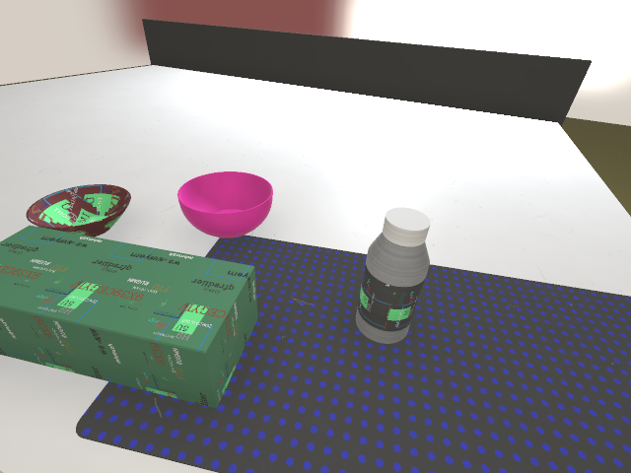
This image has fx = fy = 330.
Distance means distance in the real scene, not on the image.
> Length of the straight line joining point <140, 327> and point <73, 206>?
274mm
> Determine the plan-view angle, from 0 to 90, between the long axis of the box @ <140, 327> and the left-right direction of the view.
12°
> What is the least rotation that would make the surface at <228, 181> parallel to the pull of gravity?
9°
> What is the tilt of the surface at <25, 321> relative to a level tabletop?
90°
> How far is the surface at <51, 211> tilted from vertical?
40°
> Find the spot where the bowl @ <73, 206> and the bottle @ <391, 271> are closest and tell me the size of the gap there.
264mm
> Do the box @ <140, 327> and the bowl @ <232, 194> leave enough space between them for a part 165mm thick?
no
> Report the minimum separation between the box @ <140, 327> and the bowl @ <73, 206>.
39mm
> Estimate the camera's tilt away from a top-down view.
56°
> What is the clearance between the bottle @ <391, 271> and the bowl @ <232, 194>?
139mm
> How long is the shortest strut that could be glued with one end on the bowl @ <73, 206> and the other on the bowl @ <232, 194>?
55mm
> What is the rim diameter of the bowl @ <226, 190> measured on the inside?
100mm
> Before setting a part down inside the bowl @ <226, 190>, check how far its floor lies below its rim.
42mm
